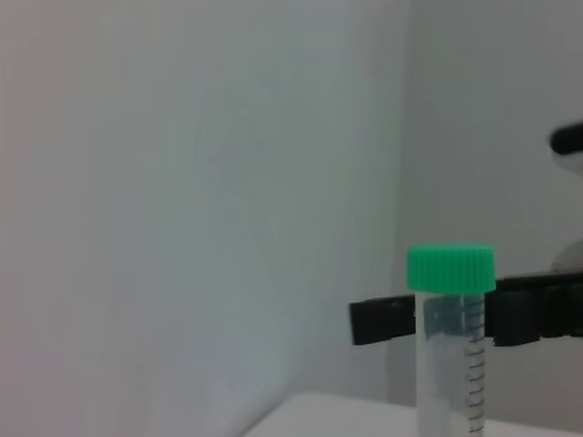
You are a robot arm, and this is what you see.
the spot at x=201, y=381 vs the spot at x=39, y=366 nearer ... The spot at x=39, y=366
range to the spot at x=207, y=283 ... 650 millimeters
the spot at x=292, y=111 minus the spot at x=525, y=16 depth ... -186 millimeters
